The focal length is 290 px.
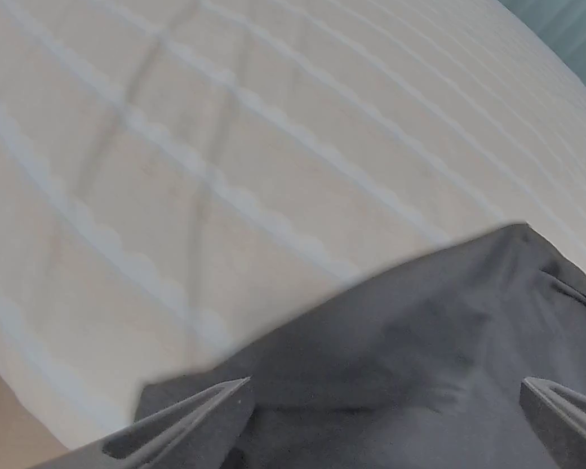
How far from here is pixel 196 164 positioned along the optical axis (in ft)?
0.668

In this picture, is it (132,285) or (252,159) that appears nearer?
(132,285)

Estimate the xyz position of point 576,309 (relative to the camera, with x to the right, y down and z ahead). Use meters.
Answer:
(0.308, 0.086, 0.218)

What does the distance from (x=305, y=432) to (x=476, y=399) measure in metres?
0.128

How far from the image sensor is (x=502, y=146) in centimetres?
29.8

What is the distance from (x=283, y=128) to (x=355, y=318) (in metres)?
0.155

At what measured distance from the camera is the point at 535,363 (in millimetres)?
186

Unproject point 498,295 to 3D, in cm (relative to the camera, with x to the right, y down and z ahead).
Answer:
(16.6, 5.1, 19.7)

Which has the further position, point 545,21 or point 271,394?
point 545,21

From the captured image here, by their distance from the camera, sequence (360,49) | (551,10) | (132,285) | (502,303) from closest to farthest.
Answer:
(132,285), (502,303), (360,49), (551,10)

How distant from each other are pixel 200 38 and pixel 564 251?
0.468 meters

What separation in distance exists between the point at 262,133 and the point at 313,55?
124 millimetres

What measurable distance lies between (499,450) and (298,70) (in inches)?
14.65

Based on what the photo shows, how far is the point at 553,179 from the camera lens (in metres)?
0.307

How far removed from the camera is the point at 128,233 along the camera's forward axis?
0.579ft

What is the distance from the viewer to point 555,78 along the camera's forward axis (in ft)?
1.740

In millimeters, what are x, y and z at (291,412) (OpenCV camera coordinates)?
(-6, 96, 147)

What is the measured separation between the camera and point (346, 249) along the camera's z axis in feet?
0.664

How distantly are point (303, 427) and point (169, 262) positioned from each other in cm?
12.0

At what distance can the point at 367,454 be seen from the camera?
138 mm

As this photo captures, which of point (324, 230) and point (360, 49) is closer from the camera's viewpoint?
point (324, 230)

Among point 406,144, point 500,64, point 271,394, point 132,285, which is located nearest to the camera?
point 271,394

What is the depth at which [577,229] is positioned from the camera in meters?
0.280
